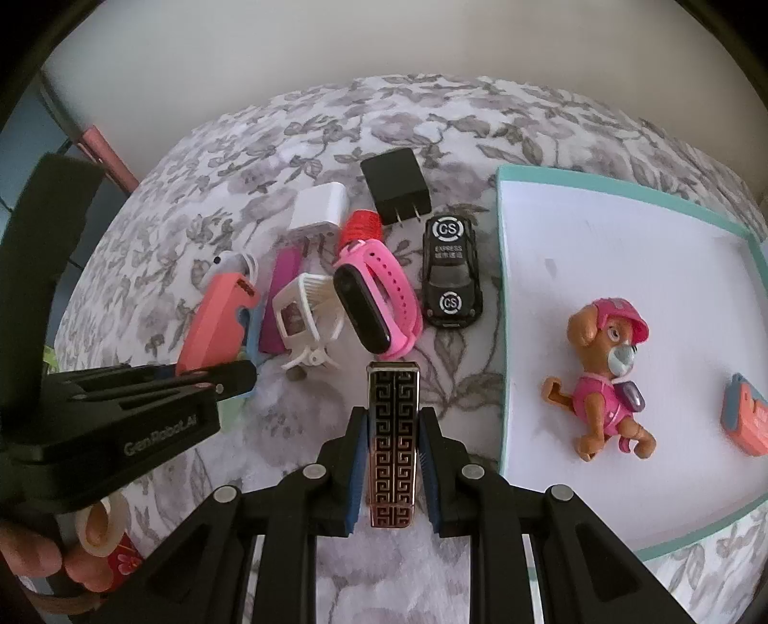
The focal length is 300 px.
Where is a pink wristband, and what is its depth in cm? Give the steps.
Position in the image: (409, 330)
Endpoints: (355, 242), (409, 351)
Span in the image = sqrt((409 - 355)^2 + (351 - 242)^2) = 122 px
Real span: about 5.9 cm
Depth = focal length * real span / span in the image = 300 * 5.9 / 122 = 14.5 cm
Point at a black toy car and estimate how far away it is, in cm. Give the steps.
Position in the image: (451, 293)
Endpoints: (422, 272), (478, 270)
Span in the image = sqrt((478 - 422)^2 + (272 - 270)^2) = 56 px
Real span: about 3.0 cm
Depth = focal length * real span / span in the image = 300 * 3.0 / 56 = 16.1 cm
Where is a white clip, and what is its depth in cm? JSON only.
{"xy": [307, 308], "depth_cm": 13.2}
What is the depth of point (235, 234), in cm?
23.9
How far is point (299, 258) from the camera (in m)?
0.198
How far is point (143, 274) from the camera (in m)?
0.271
